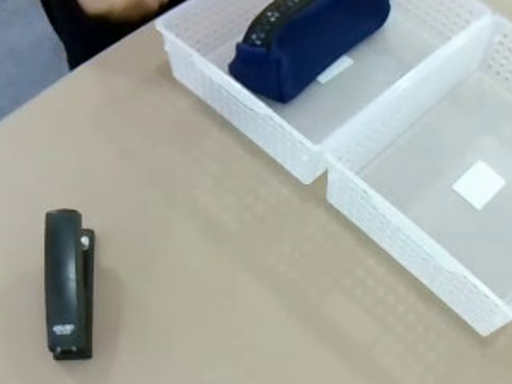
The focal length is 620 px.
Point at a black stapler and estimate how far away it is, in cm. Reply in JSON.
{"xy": [70, 244], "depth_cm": 47.9}
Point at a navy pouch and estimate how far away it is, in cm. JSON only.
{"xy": [338, 5], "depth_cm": 59.6}
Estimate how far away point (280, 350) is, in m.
0.51
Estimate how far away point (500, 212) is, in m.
0.57
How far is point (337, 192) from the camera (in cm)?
53.8
